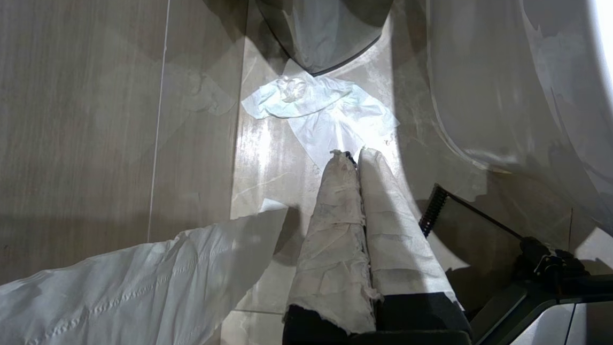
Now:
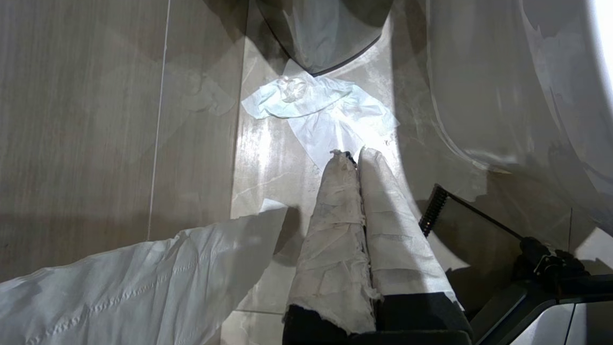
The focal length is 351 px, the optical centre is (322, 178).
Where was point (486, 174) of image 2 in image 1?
[486, 173]
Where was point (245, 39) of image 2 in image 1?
[245, 39]
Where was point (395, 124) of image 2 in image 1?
[395, 124]
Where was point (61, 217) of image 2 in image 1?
[61, 218]
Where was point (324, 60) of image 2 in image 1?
[324, 60]
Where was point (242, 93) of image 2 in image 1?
[242, 93]
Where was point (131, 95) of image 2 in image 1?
[130, 95]
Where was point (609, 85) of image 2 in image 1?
[610, 86]
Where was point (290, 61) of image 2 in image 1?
[290, 61]
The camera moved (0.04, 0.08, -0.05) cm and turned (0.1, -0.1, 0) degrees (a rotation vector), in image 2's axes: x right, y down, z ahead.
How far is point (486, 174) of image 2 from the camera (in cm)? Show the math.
Match in image 1: (486, 173)
Lens distortion: small
With the camera's turn undone = (486, 173) rotated by (-0.1, 0.1, 0) degrees = (487, 174)
Parallax in x = 487 − 486 = 1 px, too small to triangulate
Depth ≈ 61.4 cm
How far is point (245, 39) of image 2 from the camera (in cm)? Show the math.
Match in image 1: (245, 39)
Lens distortion: small
With the camera's turn undone = (245, 39) rotated by (-0.1, 0.1, 0) degrees = (246, 40)
Parallax in x = 246 − 245 = 1 px, too small to triangulate
Depth ≈ 63.6 cm
